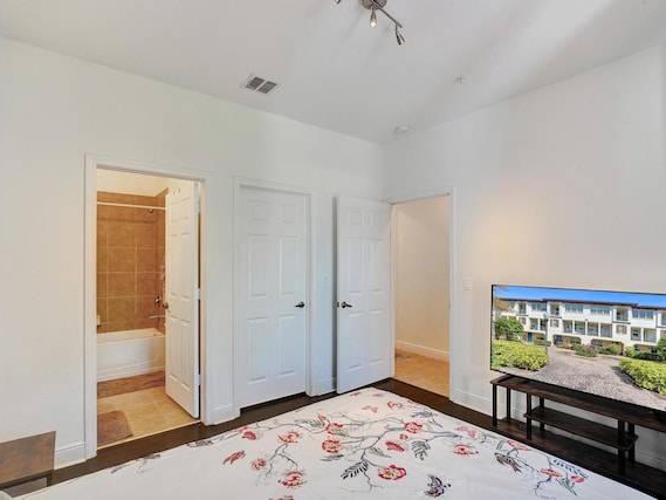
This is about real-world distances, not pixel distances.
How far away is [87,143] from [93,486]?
2.21 meters

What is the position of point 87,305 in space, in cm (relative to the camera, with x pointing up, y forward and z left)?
(-39, 237, 173)

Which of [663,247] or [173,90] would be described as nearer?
[663,247]

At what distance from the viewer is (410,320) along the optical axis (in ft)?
17.6

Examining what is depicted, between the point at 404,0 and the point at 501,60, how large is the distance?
99 cm

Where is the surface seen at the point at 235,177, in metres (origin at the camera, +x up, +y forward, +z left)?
(0.66, 3.08, 0.88)

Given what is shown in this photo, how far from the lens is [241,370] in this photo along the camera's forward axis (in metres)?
3.11

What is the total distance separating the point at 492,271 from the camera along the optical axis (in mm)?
3201

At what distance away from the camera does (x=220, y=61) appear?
2493 millimetres

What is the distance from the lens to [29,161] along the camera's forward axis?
218 cm

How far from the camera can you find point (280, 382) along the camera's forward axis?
3.39 metres

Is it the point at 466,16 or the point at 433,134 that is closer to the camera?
the point at 466,16

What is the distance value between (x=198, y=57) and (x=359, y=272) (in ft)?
8.16

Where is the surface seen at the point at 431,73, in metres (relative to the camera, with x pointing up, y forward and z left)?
(1.40, 2.76, -0.78)

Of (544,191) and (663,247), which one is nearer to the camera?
(663,247)

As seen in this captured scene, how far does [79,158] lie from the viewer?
7.72 ft

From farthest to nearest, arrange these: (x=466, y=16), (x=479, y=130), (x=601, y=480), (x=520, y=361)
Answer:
1. (x=479, y=130)
2. (x=520, y=361)
3. (x=466, y=16)
4. (x=601, y=480)

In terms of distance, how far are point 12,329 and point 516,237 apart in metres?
3.80

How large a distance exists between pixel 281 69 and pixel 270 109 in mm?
634

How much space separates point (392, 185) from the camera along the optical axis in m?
4.12

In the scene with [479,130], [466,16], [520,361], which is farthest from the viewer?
[479,130]

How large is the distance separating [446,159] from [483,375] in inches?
83.5

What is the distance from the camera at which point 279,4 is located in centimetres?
202
